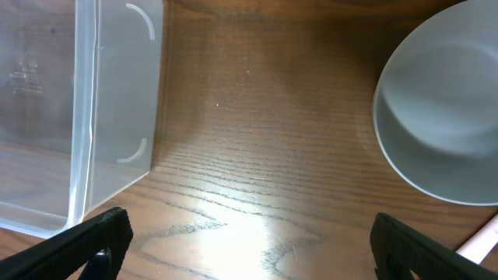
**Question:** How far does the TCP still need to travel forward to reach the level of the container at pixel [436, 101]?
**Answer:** 11.1 cm

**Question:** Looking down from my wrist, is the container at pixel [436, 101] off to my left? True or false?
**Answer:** false

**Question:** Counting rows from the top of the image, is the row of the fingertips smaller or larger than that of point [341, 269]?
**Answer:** smaller

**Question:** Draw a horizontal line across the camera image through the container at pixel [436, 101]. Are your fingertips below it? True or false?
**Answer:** true

